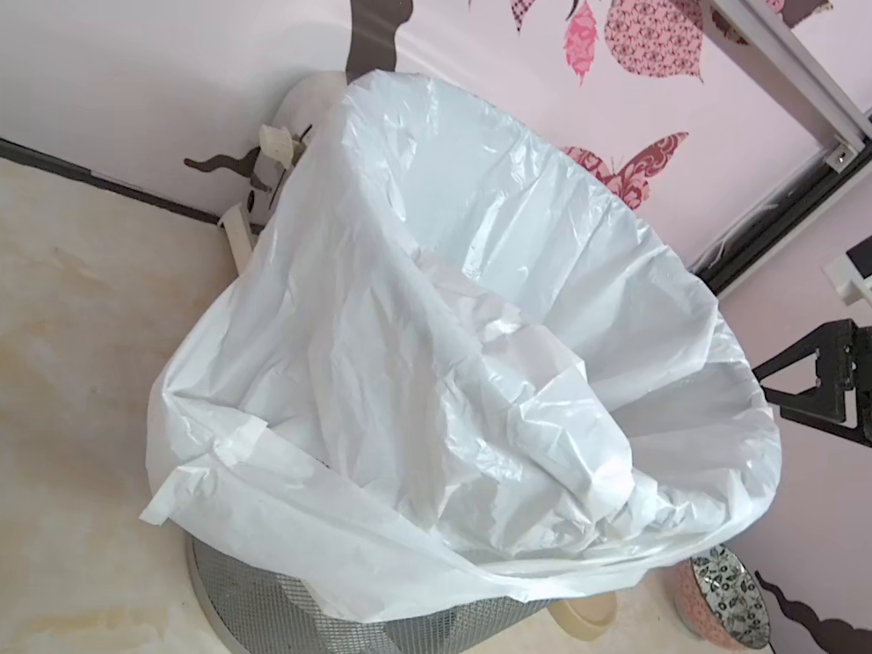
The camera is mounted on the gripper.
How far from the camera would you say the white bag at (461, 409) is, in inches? Around 7.3 in
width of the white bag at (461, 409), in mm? Around 207 mm
